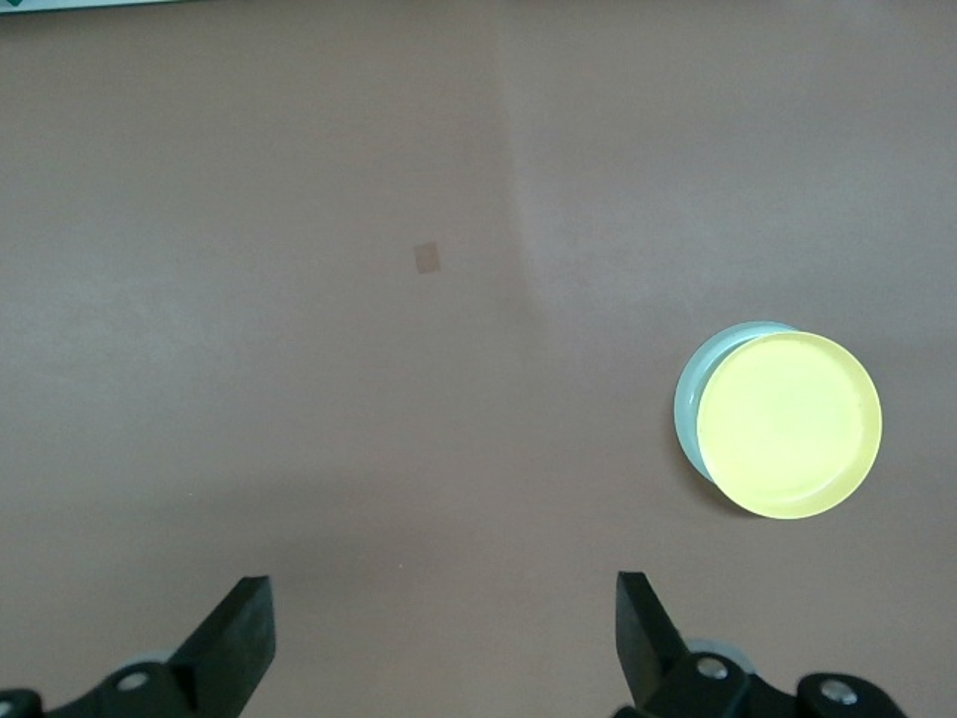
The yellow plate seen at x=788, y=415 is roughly 17.5 centimeters across.
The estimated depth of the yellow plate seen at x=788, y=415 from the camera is 56.1 centimeters.
